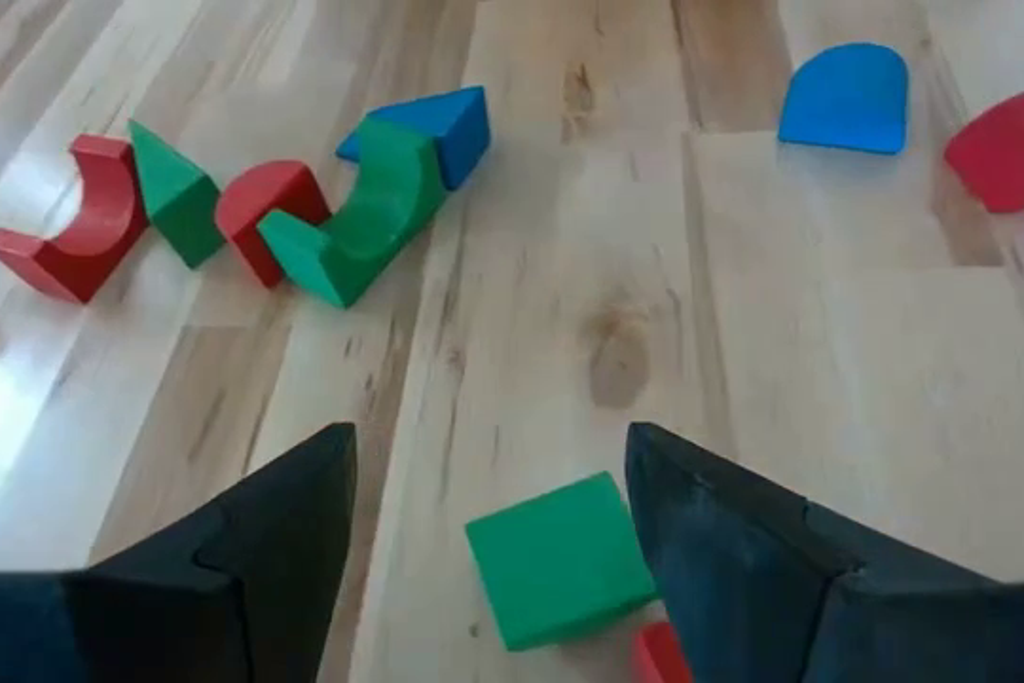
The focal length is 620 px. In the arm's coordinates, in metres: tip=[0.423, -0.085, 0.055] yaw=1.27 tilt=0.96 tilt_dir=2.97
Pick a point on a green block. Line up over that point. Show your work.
Green block: at (566, 577)
Spot straight below the gripper: (518, 529)
Error right in the image ≈ 0.010 m
Error up in the image ≈ -0.012 m
Image right, in the arm's axes = (cos(yaw), sin(yaw)) = (cos(1.27), sin(1.27)) = (0.296, 0.955)
Image up, in the arm's axes = (-sin(yaw), cos(yaw)) = (-0.955, 0.296)
Move = error right × image right + error up × image up = 0.010 × (0.296, 0.955) + (-0.012) × (-0.955, 0.296) = (0.014, 0.006) m
Target = tip + move = (0.423, -0.085) + (0.014, 0.006) = (0.437, -0.079) m
Length of the move = √(0.014² + 0.006²) = 0.015 m
Lined up before the move (within 0.02 m)? 0.015 < 0.02, so yes
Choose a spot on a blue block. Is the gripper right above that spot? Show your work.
Blue block: at (848, 92)
Spot straight below the gripper: (518, 529)
Error right in the image ≈ 0.119 m
Error up in the image ≈ 0.137 m
Image right, in the arm's axes = (cos(yaw), sin(yaw)) = (cos(1.27), sin(1.27)) = (0.296, 0.955)
Image up, in the arm's axes = (-sin(yaw), cos(yaw)) = (-0.955, 0.296)
Move = error right × image right + error up × image up = 0.119 × (0.296, 0.955) + 0.137 × (-0.955, 0.296) = (-0.096, 0.154) m
Target = tip + move = (0.423, -0.085) + (-0.096, 0.154) = (0.327, 0.069) m
Length of the move = √((-0.096)² + 0.154²) = 0.181 m
Lined up (within 0.02 m)? 0.181 ≥ 0.02, so no
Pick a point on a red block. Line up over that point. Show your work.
Red block: at (65, 264)
Spot straight below the gripper: (518, 529)
Error right in the image ≈ -0.159 m
Error up in the image ≈ 0.107 m
Image right, in the arm's axes = (cos(yaw), sin(yaw)) = (cos(1.27), sin(1.27)) = (0.296, 0.955)
Image up, in the arm's axes = (-sin(yaw), cos(yaw)) = (-0.955, 0.296)
Move = error right × image right + error up × image up = -0.159 × (0.296, 0.955) + 0.107 × (-0.955, 0.296) = (-0.149, -0.120) m
Target = tip + move = (0.423, -0.085) + (-0.149, -0.120) = (0.274, -0.205) m
Length of the move = √((-0.149)² + (-0.120)²) = 0.191 m
Lined up before the move (within 0.02 m)? 0.191 ≥ 0.02, so no
